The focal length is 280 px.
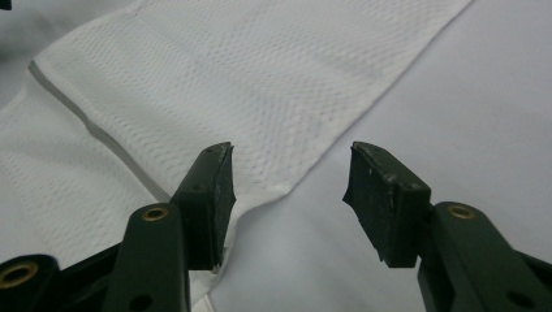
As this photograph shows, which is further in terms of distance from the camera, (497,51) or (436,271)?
(497,51)

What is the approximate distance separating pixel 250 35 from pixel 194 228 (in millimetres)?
212

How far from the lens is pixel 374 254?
0.139 meters

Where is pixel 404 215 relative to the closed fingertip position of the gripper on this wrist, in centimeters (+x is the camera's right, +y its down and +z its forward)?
(2.4, 0.9, -4.0)

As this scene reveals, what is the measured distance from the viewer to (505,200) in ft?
0.448

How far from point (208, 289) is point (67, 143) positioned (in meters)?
0.182

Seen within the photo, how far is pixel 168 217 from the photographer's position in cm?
6.8

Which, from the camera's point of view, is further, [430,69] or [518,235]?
[430,69]

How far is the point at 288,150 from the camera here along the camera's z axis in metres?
0.180

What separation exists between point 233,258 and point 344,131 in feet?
0.324

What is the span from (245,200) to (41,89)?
26.7cm

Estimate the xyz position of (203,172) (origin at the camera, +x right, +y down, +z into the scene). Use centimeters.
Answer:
(-2.1, 0.5, 8.3)

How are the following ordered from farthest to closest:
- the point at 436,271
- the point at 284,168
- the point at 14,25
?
the point at 14,25 > the point at 284,168 > the point at 436,271

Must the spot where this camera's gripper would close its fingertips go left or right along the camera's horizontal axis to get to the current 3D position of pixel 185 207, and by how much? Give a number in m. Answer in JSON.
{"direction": "left", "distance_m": 0.032}

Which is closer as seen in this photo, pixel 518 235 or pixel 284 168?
pixel 518 235

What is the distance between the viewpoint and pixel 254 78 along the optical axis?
0.219 meters

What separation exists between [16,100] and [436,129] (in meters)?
0.380

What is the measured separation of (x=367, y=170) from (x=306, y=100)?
11.5cm

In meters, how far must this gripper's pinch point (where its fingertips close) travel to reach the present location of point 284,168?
0.062

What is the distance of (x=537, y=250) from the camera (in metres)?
0.124

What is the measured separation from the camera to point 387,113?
177mm

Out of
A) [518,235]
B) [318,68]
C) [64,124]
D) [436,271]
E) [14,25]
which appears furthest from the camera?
[14,25]

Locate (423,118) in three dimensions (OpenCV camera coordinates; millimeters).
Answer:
(89, -22, 169)

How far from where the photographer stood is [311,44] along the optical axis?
220 mm

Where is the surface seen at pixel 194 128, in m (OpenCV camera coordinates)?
(-0.059, -0.020, 0.206)

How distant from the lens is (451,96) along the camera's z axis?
0.172 m

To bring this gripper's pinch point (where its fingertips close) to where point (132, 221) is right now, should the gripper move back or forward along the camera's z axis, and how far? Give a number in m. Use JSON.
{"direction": "back", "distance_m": 0.046}
